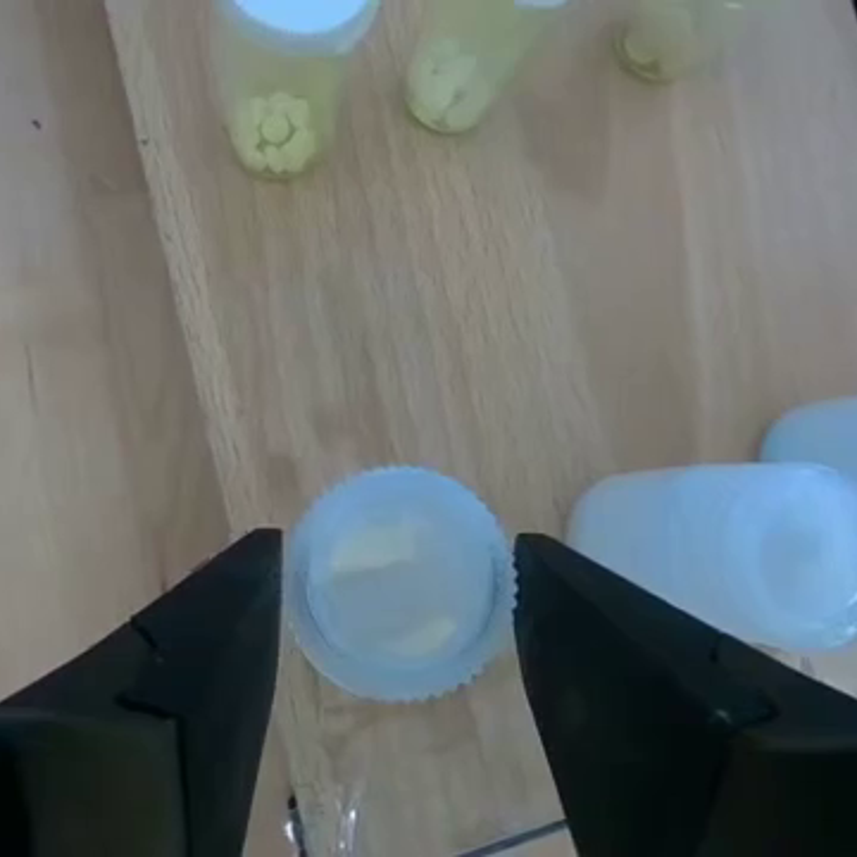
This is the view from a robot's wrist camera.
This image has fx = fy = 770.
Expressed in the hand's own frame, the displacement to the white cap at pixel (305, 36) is 14 millimeters left, 74 millimeters up and 42 millimeters forward.
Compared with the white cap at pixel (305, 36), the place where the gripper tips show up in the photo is lower.
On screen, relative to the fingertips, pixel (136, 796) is lower.
